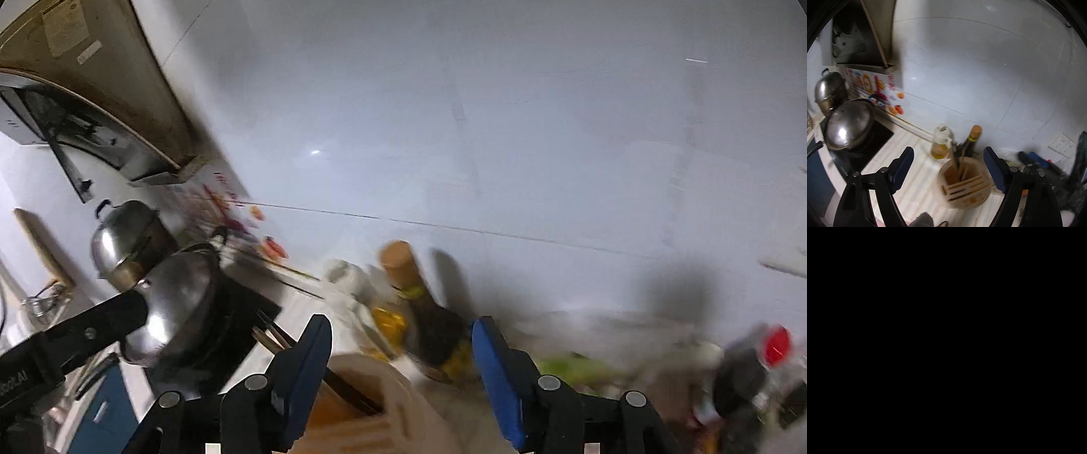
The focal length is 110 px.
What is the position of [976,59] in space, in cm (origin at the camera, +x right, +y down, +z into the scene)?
(7.8, -15.4, 24.6)

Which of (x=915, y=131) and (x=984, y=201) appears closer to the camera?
(x=984, y=201)

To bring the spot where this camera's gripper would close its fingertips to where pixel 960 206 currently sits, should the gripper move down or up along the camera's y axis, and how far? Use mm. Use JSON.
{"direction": "down", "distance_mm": 163}

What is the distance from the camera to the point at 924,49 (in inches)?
10.99

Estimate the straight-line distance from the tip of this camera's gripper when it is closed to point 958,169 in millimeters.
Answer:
173

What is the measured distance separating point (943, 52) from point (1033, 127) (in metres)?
0.382

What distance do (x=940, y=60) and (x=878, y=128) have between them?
50.4 cm

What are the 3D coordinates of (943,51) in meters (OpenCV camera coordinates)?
(-0.010, -0.190, 0.265)

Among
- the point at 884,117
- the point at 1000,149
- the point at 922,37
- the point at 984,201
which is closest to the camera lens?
the point at 984,201

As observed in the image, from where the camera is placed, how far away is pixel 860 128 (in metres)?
0.359

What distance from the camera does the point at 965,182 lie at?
0.232m

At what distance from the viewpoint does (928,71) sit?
12.79 inches

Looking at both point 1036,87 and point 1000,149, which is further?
point 1000,149

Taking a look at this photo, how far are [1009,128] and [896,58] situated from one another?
0.490 meters

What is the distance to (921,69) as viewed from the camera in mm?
330

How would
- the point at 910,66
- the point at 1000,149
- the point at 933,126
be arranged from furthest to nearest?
the point at 933,126
the point at 1000,149
the point at 910,66

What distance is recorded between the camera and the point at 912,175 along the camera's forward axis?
15.32 inches

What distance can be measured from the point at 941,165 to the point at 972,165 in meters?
0.218

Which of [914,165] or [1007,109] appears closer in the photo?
[1007,109]

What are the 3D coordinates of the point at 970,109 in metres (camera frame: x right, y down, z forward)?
(0.078, -0.027, 0.351)

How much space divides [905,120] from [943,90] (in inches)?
12.13

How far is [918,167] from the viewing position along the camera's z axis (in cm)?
42.4

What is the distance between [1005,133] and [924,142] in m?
0.380

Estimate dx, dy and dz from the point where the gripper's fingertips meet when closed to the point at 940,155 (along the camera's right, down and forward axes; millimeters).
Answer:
(-27, 129, 312)

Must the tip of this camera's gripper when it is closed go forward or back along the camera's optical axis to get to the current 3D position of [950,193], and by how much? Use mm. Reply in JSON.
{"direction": "forward", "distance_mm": 76}

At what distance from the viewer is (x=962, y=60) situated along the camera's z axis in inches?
10.36

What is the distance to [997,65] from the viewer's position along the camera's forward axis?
233 mm
